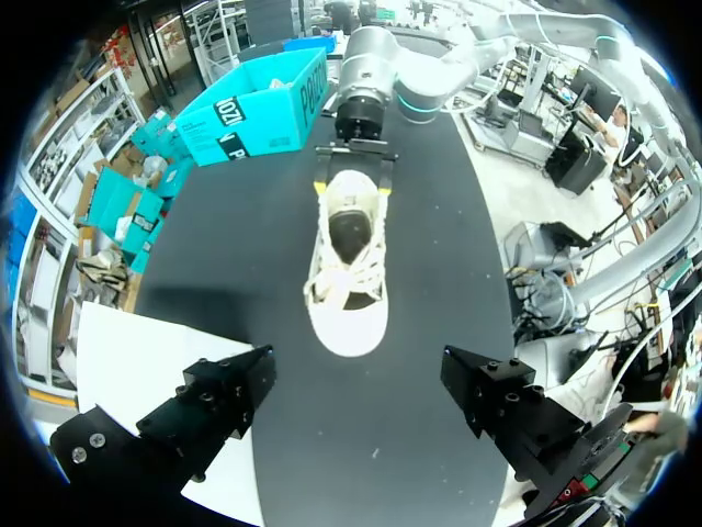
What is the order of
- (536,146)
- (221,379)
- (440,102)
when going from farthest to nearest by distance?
1. (536,146)
2. (440,102)
3. (221,379)

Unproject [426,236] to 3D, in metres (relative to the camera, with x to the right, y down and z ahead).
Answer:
(0.106, -0.053, 0.350)

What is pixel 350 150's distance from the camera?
1.094 feet

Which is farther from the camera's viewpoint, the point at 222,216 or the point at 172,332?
the point at 222,216

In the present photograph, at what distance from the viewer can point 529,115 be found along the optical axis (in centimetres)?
113.5

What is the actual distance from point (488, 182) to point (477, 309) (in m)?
1.463

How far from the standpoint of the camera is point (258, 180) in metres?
0.406

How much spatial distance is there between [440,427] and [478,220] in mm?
337

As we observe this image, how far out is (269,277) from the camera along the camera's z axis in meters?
0.325

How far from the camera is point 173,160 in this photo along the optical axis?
1.349 metres

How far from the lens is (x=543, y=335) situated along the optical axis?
0.789m

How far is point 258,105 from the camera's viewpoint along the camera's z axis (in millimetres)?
321

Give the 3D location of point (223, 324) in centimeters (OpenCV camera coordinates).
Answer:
(-19.9, 8.0, 29.5)

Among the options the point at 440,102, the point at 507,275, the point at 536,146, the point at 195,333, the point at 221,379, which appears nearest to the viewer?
the point at 221,379

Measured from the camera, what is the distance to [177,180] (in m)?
1.190

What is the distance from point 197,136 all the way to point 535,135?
2.184m

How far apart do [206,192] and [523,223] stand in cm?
121.5

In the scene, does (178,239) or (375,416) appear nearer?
(375,416)

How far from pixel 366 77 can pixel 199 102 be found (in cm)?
42.7

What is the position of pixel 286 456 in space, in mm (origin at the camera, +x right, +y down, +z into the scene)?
(-94, 244, 222)

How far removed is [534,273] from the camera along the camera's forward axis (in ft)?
2.756

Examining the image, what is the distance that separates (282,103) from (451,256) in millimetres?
396
